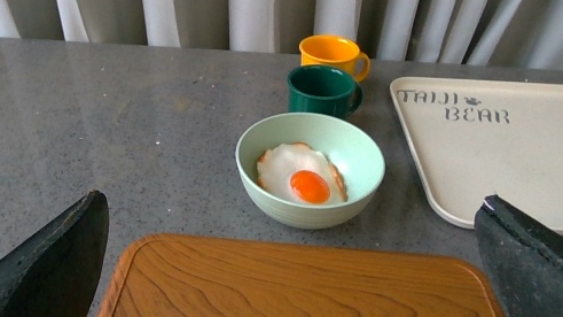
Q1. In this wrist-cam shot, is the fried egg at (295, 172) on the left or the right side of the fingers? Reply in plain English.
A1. Aligning the TCP with the fried egg at (295, 172) requires a shift to the right.

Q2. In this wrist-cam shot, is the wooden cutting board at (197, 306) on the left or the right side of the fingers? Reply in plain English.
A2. Aligning the TCP with the wooden cutting board at (197, 306) requires a shift to the left.

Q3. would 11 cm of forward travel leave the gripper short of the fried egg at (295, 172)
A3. yes

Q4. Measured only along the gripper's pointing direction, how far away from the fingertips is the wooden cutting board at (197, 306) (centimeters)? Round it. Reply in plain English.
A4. Only counting the approach direction, the wooden cutting board at (197, 306) is forward of the fingertip plane by 14 cm.

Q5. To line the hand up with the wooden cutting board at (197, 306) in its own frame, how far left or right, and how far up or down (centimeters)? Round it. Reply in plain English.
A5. To line the gripper up with the wooden cutting board at (197, 306) in its own frame, it should move 4 cm to the left and 22 cm down.

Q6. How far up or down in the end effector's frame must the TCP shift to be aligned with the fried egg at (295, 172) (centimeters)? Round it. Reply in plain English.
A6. For the arm to point straight at the fried egg at (295, 172), its up/down shift in the end effector's frame is 20 cm down.

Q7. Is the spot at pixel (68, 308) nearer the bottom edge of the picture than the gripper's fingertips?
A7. Yes.

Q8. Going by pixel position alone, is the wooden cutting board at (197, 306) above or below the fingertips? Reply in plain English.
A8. In the picture, the wooden cutting board at (197, 306) is below the fingertips.

